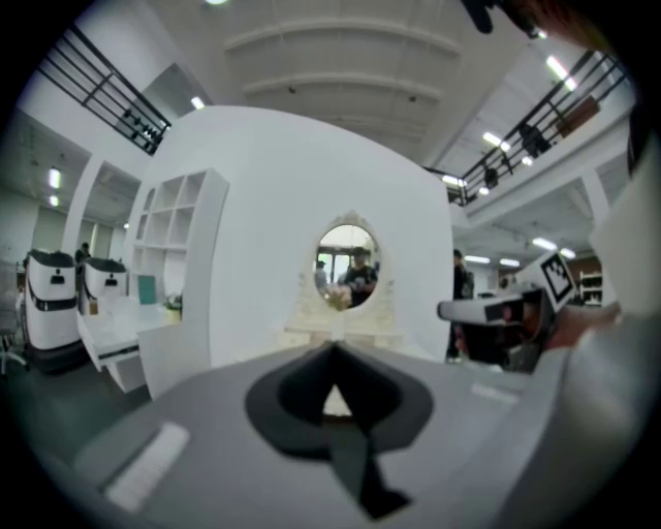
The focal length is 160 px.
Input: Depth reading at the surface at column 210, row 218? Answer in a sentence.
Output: The distance from the camera to the surface at column 210, row 218 is 97.6 centimetres.
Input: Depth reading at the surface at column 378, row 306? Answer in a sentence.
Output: The distance from the camera to the surface at column 378, row 306 is 96.3 centimetres.
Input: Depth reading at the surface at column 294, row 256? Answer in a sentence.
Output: The distance from the camera to the surface at column 294, row 256 is 103.6 centimetres.
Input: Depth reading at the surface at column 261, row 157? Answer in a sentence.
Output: The distance from the camera to the surface at column 261, row 157 is 113.4 centimetres.
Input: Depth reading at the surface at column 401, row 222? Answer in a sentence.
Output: The distance from the camera to the surface at column 401, row 222 is 104.2 centimetres.
